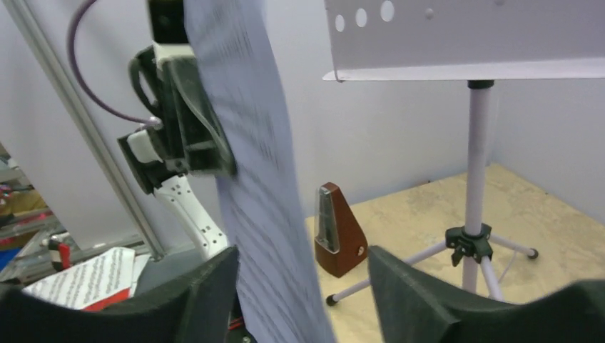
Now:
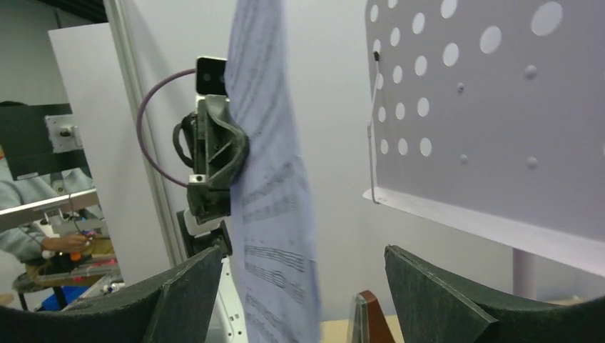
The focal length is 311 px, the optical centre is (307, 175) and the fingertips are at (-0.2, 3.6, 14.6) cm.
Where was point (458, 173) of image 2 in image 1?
[422, 30]
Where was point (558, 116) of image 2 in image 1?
out of view
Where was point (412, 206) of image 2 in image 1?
[377, 75]
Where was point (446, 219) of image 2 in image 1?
[413, 76]
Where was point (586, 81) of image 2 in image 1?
out of view
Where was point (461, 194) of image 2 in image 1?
[425, 52]
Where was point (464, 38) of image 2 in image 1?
out of view
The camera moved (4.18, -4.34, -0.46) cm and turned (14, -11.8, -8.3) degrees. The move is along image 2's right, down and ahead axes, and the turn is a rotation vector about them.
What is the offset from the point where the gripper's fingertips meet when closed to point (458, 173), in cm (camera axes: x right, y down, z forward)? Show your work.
Match in image 1: (422, 30)
Lens distortion: small
With the camera's turn undone = (422, 30) rotated by (-14, 11.8, 8.3) degrees = (505, 127)
Disparity in x = 505 - 458 = 47 px
Pixels from centre = 505 - 307 = 198 px
Depth = (focal length × move right - pixels from centre × move ahead) / disparity = (311 × 4.18 - 198 × (-0.46)) / 47 = (1299.98 - (-91.08)) / 47 = 1391.06 / 47 = 29.6 cm
Right of the camera = (x - centre x) × depth / focal length = (458 - 307) × 29.6 / 311 = 14.4 cm
Down from the camera = (y - centre y) × depth / focal length = (173 - 175) × 29.6 / 311 = -0.2 cm
Offset = (right, down, depth) - fingertips = (14.4, -0.2, 29.6) - (-0.2, 3.6, 14.6) = (14.6, -3.8, 15.0) cm
Would the fingertips close on that exact spot? no
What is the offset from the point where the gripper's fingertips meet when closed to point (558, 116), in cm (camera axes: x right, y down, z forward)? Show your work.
Match in image 1: out of view, so can't triangulate
Estimated depth ≈ 20.0 cm
Right of the camera ≈ 16.4 cm
Down from the camera ≈ -3.9 cm
Offset = (right, down, depth) - fingertips = (16.4, -3.9, 20.0) - (-0.2, 3.6, 14.6) = (16.6, -7.5, 5.4) cm
Would the fingertips close on that exact spot? no
